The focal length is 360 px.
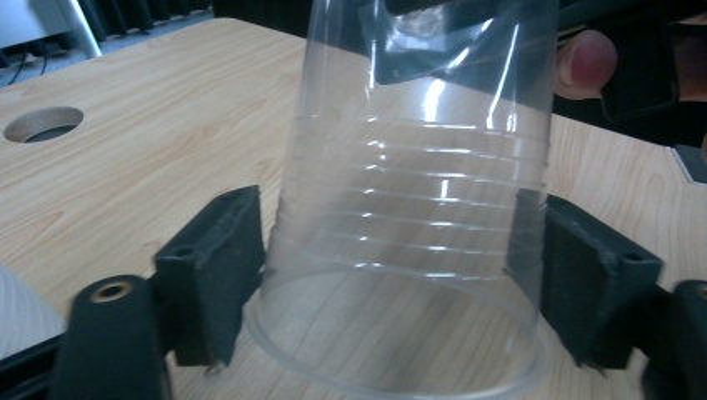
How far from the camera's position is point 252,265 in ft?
0.283

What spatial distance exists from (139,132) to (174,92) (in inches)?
2.40

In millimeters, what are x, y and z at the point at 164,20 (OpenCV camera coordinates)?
(-1063, -1013, 2020)

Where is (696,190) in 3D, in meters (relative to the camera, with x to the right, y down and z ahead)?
(0.226, -0.007, 0.237)

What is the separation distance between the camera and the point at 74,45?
5.546 ft

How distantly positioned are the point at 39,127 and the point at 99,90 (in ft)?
0.175

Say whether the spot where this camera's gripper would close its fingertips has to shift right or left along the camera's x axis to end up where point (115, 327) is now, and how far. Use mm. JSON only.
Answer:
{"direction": "left", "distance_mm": 45}

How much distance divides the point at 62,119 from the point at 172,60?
11.3cm

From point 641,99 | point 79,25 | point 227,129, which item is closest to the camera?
point 641,99

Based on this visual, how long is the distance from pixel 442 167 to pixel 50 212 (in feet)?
0.758

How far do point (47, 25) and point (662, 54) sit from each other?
1763 millimetres

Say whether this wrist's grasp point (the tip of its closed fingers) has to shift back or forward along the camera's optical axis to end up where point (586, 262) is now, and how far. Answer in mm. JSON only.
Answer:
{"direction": "back", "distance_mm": 44}

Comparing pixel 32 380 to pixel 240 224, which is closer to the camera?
pixel 32 380

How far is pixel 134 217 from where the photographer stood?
20.5 centimetres

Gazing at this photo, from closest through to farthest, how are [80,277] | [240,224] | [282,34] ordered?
[240,224]
[80,277]
[282,34]

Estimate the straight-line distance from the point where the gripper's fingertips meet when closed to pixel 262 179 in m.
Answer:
0.139

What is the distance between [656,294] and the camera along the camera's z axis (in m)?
0.065

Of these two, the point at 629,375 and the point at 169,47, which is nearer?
the point at 629,375

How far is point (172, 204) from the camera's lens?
0.214 metres

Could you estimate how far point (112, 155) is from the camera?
245 mm

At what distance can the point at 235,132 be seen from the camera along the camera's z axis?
269 millimetres

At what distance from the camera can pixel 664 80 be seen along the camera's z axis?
0.102 meters

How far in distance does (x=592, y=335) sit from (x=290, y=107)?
0.268 meters

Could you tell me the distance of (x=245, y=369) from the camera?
14.7 cm

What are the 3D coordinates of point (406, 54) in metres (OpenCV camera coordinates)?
(0.012, -0.034, 0.083)

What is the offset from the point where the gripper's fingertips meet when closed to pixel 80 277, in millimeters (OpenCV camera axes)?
(-143, 30, 62)

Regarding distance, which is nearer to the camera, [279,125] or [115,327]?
[115,327]
